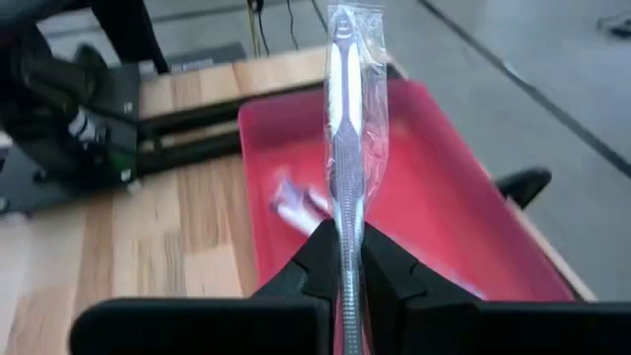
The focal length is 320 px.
Input: Which of point <280, 176> and point <505, 314> is the camera farther from? Tell me briefly.
Output: My answer is point <280, 176>.
Input: From where this photo was taken, how far away is point <35, 164> in metres? Round it. Tell me briefly.
Output: Somewhere near 0.32 m.
Input: How far from point <505, 314> is point <202, 35> in metres? Round it. Tell me briefly.
Output: approx 2.46 m
